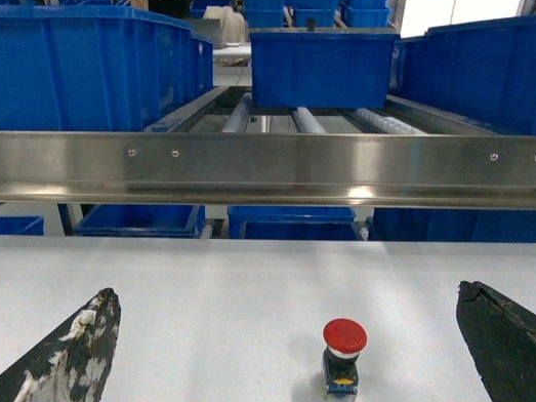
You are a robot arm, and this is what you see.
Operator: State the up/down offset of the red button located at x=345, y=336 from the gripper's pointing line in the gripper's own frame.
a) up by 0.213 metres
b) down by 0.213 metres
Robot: b
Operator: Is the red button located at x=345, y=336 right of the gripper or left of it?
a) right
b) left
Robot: a
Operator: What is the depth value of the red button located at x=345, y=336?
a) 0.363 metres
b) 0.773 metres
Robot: a
